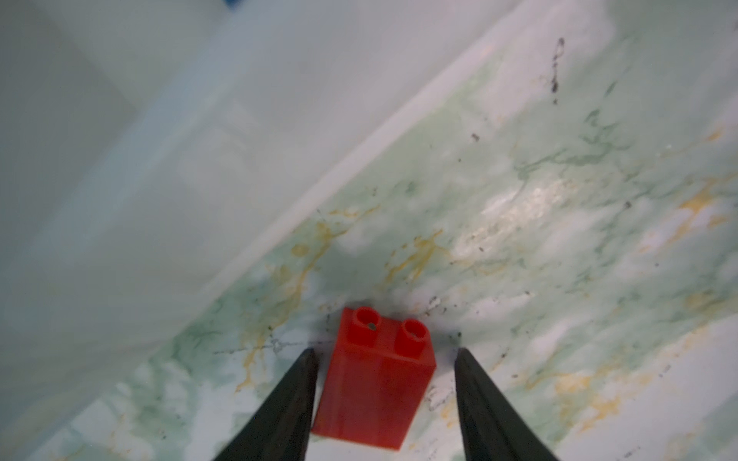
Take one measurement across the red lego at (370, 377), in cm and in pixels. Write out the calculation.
Real size ≈ 3.1 cm
Edge pixels: (329, 367), (424, 392)
Size in the image = √((424 - 329)² + (392 - 367)²) = 98 px
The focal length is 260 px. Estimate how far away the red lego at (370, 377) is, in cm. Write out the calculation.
Depth = focal length · real size / size in the image = 260 · 3.1 / 98 = 8.2 cm
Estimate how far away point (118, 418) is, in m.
0.104
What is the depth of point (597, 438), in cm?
11.4
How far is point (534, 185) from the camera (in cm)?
7.8
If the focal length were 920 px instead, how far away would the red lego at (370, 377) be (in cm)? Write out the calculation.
Depth = focal length · real size / size in the image = 920 · 3.1 / 98 = 29.1 cm
